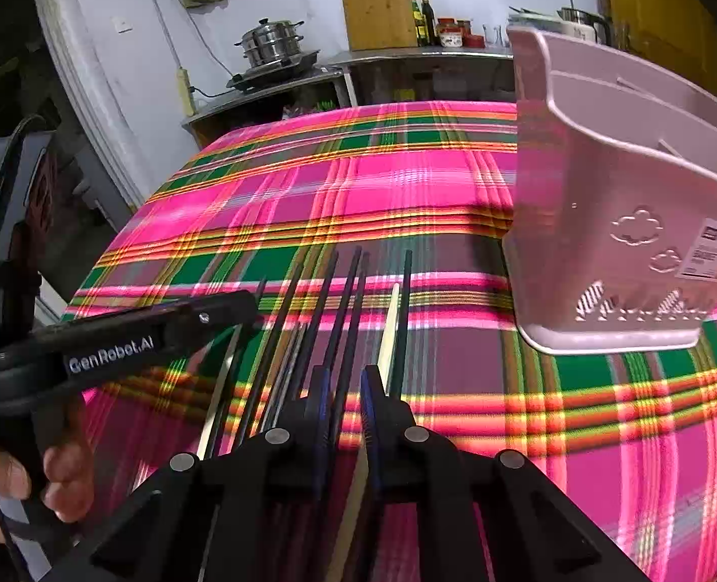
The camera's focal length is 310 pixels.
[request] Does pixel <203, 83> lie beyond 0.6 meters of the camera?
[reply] Yes.
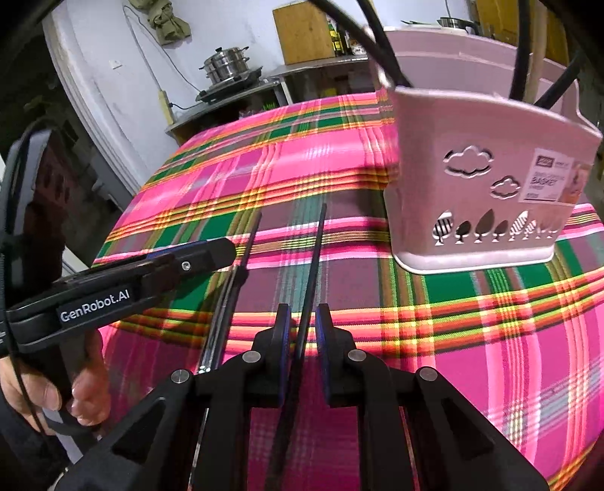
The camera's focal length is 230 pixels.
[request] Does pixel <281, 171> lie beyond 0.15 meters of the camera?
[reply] Yes.
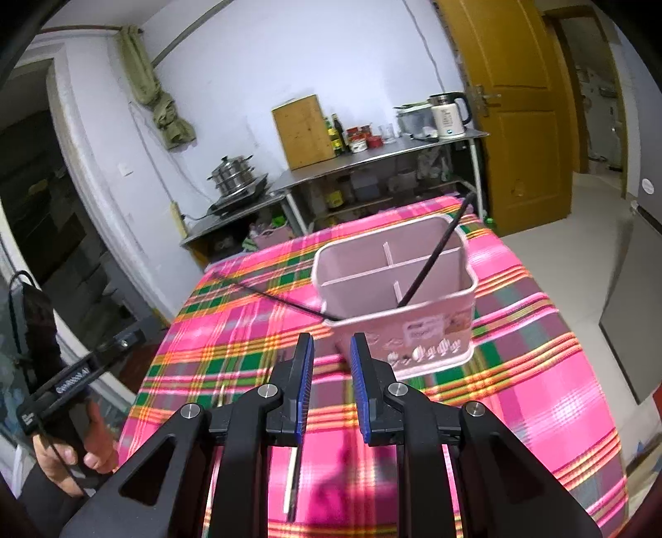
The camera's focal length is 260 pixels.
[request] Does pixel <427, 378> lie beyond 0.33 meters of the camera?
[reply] No.
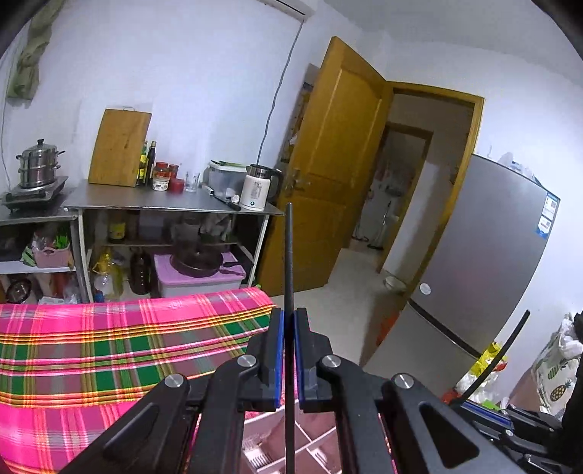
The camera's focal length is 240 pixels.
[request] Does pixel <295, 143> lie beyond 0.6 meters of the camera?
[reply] Yes.
